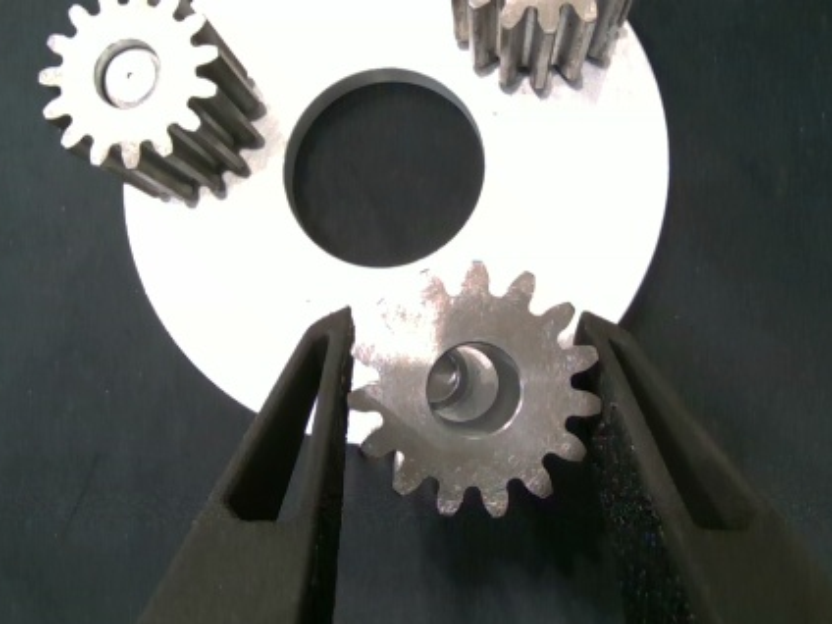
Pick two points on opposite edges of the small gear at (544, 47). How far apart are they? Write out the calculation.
Actual span ≈ 3.2 cm
Edge pixels: (471, 47), (613, 47)
Span in the image = 613 - 471 = 142 px
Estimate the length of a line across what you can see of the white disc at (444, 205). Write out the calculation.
Actual span ≈ 13.5 cm
Edge pixels: (126, 205), (664, 205)
Span in the image = 664 - 126 = 538 px
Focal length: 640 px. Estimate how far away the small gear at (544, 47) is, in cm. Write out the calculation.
Distance = focal length · actual span / span in the image = 640 · 3.2 / 142 = 14.4 cm
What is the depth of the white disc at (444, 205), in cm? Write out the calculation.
Distance = focal length · actual span / span in the image = 640 · 13.5 / 538 = 16.1 cm
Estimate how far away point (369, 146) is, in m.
0.17
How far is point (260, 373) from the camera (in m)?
0.16
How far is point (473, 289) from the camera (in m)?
0.10
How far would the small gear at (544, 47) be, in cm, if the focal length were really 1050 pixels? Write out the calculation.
Distance = focal length · actual span / span in the image = 1050 · 3.2 / 142 = 23.7 cm
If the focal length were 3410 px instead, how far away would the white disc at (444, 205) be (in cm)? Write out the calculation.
Distance = focal length · actual span / span in the image = 3410 · 13.5 / 538 = 85.6 cm
